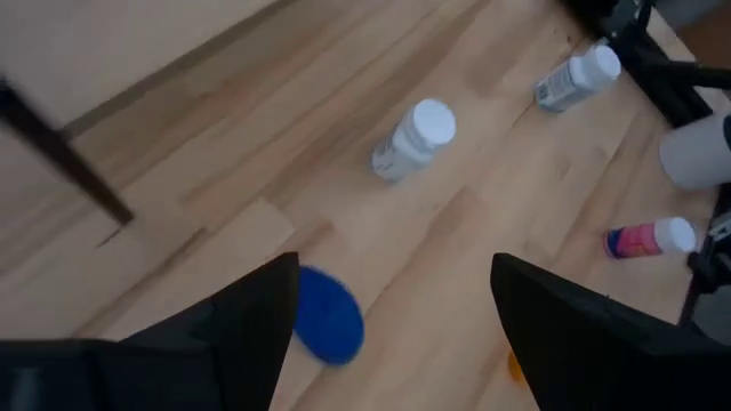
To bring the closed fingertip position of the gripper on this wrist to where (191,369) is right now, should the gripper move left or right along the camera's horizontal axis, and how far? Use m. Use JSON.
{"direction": "left", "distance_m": 0.035}

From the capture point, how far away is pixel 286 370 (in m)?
0.29

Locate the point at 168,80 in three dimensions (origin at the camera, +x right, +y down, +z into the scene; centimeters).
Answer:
(-16.5, -10.7, 30.4)

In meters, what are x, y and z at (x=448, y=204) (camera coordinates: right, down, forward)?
(0.082, -0.005, 0.380)

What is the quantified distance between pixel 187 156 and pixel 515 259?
0.902ft

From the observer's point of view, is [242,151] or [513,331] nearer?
[513,331]

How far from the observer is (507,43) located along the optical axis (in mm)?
473

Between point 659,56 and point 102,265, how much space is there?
743mm

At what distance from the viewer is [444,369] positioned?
33.7 centimetres

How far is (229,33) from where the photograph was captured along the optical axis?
0.18 metres

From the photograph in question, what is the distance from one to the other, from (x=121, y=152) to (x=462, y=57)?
365 mm

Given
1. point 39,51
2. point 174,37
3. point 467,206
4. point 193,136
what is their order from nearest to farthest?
point 39,51, point 174,37, point 193,136, point 467,206

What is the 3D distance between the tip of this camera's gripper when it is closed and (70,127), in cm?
14.1

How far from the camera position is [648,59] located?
0.54 metres

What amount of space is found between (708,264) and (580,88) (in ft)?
1.08

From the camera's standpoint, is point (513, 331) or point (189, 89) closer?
point (513, 331)

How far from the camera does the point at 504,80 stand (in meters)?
0.46

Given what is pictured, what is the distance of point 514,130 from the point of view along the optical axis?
1.446 ft

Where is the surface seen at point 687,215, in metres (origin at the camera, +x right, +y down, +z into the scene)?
(0.464, 0.008, 0.532)

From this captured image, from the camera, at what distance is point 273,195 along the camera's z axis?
0.32 m

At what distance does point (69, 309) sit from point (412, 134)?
27.0 cm

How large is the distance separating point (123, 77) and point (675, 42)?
0.82 metres

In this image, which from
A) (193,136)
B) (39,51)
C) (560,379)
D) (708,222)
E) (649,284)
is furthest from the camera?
(708,222)

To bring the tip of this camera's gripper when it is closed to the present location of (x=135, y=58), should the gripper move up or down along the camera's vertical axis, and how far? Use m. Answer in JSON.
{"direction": "up", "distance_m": 0.083}

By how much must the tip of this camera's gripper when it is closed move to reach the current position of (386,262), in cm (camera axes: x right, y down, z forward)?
(0.7, 2.9, 23.0)

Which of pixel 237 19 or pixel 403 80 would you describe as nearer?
pixel 237 19

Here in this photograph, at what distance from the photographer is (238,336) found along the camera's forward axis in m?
0.07
